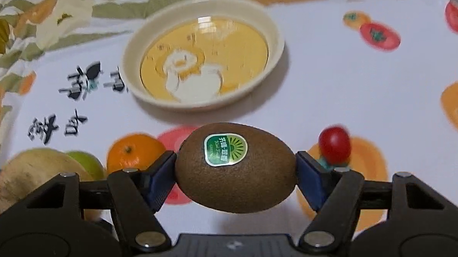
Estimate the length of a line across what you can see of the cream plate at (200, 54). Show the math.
Real size ≈ 19.1 cm
Opposite edges: (123, 81), (277, 28)
Apparent size = √((277 - 123)² + (81 - 28)²) = 163 px
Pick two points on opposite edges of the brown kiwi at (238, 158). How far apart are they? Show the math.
Real size ≈ 4.1 cm
Opposite edges: (228, 211), (245, 125)
Apparent size = √((245 - 228)² + (211 - 125)²) = 88 px
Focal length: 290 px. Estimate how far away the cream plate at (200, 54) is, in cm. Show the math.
Distance from the camera = focal length · real size / apparent size = 290 · 19.1 / 163 = 34.0 cm
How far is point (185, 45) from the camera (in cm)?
37.5
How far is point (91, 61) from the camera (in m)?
0.39
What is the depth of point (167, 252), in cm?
5.1
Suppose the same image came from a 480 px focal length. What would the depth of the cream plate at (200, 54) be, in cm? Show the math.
Distance from the camera = focal length · real size / apparent size = 480 · 19.1 / 163 = 56.2 cm
